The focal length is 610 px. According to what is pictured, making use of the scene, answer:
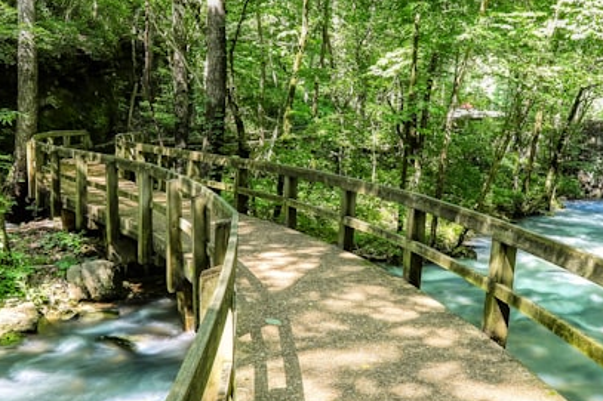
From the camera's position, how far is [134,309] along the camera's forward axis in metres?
10.3

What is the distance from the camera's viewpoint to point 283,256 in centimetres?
848

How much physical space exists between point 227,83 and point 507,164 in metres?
14.4

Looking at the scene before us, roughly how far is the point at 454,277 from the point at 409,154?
3587 mm

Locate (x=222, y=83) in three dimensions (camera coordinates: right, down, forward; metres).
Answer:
(-1.80, -2.75, 14.80)

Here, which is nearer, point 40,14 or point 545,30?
point 545,30

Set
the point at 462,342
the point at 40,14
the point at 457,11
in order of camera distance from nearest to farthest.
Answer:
the point at 462,342
the point at 457,11
the point at 40,14

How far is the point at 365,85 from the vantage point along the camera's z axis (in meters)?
16.9

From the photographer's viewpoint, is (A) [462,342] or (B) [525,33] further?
(B) [525,33]

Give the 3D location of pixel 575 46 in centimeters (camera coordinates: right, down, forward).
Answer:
(649, -359, 1412)

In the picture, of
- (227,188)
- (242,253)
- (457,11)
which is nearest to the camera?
(242,253)

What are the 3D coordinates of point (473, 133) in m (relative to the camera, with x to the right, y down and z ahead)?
(6.41, -2.41, 22.23)

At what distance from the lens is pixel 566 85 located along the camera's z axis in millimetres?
13266

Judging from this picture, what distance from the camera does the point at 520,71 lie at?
12849mm

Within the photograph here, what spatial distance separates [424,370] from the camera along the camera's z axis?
15.5 feet

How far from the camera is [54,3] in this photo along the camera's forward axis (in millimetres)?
22245

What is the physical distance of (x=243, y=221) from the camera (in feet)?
37.5

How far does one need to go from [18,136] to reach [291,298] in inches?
464

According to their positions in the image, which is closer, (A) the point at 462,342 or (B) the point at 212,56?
(A) the point at 462,342

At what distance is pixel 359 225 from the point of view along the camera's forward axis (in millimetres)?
8060

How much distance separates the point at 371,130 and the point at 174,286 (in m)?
10.8

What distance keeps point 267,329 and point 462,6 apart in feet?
37.5

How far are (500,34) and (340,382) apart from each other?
1005 centimetres
